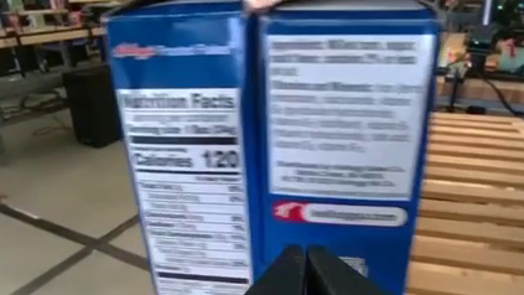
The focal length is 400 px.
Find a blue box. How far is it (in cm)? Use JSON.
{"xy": [281, 154], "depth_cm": 10.1}
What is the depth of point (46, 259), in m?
1.902
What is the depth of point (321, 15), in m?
0.085
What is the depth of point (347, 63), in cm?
8.8
